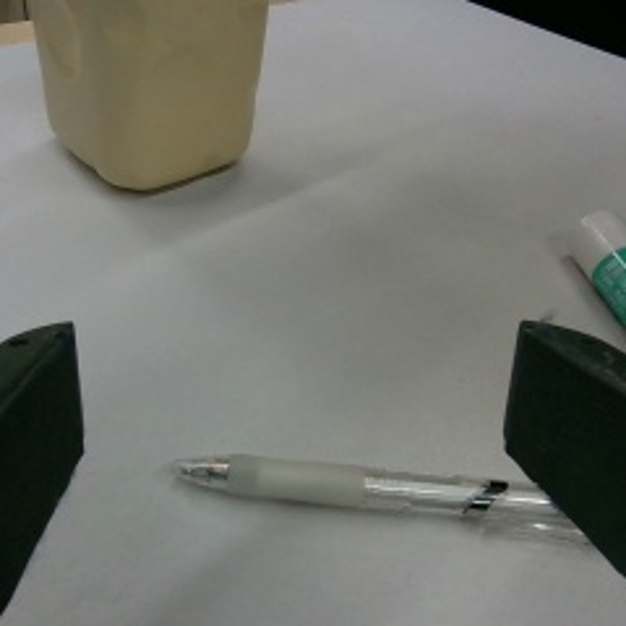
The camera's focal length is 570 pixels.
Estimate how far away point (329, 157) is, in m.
0.315
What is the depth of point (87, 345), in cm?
19.8
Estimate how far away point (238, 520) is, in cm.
15.8
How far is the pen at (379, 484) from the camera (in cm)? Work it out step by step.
Actual size ≈ 1.2 cm
Opposite edges: (376, 511), (382, 469)
Size in the image = sqrt((382 - 376)^2 + (511 - 469)^2) = 42 px
Depth = focal length * actual size / size in the image = 570 * 1.2 / 42 = 16.3 cm
